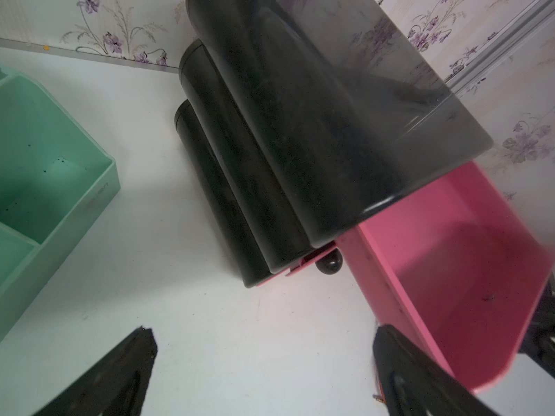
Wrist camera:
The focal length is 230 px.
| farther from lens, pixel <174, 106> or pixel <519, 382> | Pixel <519, 382> |
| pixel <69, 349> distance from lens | 17 cm |
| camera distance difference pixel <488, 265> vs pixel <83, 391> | 16 cm |
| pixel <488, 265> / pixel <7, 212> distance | 42 cm |
